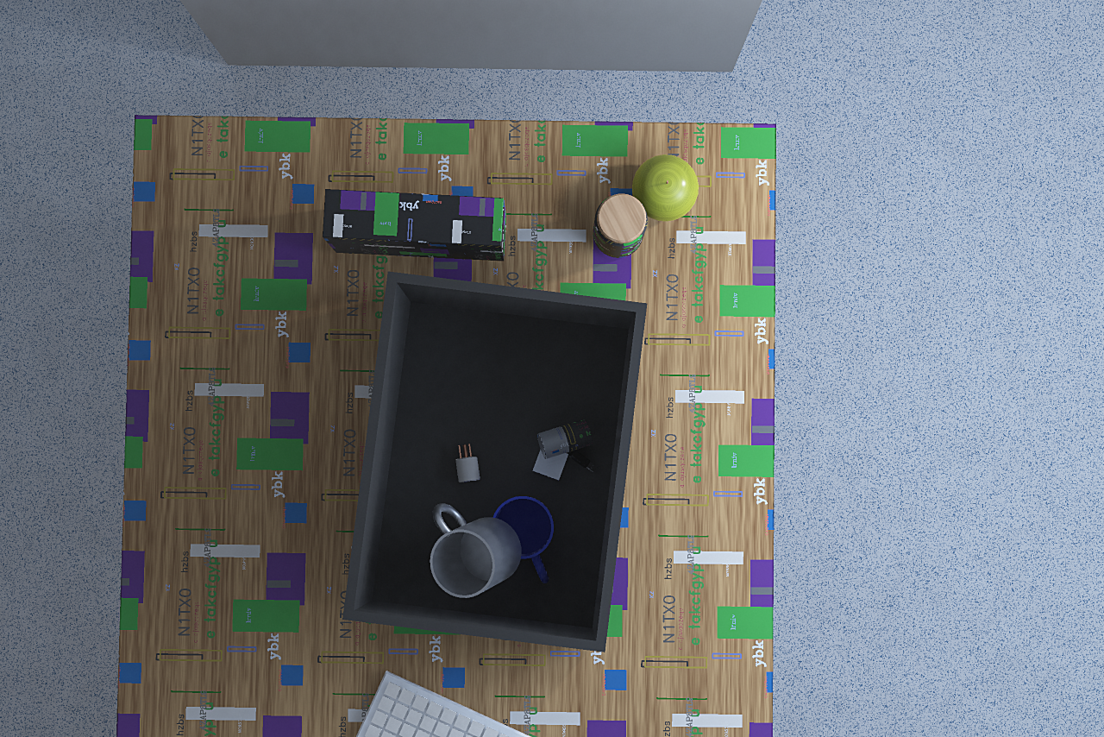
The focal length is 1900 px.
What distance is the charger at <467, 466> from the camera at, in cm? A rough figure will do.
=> About 234 cm from the camera.
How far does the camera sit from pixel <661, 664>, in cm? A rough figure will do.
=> Estimated at 237 cm.
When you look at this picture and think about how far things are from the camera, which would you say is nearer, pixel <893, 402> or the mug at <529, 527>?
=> The mug at <529, 527> is closest.
